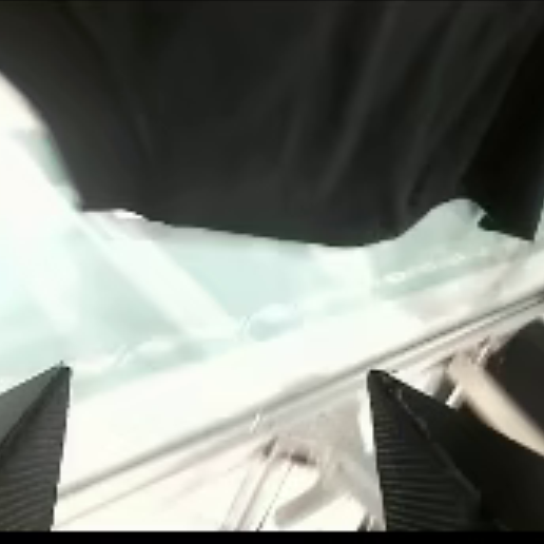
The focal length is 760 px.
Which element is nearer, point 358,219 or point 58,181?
point 58,181

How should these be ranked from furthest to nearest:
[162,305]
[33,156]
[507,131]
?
[507,131] > [162,305] > [33,156]

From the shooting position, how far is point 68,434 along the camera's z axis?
0.981ft

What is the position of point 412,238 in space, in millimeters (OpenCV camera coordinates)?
(77, -18, 423)

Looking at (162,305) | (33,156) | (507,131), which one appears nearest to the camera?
(33,156)

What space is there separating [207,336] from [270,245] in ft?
0.16

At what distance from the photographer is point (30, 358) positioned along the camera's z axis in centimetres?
25.9

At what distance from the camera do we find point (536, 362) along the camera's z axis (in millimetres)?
603

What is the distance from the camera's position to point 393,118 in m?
0.34

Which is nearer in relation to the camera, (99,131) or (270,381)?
(99,131)

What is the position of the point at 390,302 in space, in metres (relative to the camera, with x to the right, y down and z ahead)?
(0.070, 0.018, 0.453)

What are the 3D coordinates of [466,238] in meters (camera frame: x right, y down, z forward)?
(0.121, -0.021, 0.480)

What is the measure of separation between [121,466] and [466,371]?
337 millimetres

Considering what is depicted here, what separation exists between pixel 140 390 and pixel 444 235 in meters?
0.22

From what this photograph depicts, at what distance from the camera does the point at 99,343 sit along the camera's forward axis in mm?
282

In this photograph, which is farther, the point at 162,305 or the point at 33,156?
the point at 162,305

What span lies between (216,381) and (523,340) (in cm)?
35.1

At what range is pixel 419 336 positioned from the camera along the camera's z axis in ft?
1.72

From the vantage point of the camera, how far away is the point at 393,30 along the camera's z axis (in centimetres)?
30.0

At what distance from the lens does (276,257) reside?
0.34 metres

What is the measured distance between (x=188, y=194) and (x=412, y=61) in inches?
4.69

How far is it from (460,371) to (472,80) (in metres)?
0.29

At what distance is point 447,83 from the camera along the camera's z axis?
353 mm
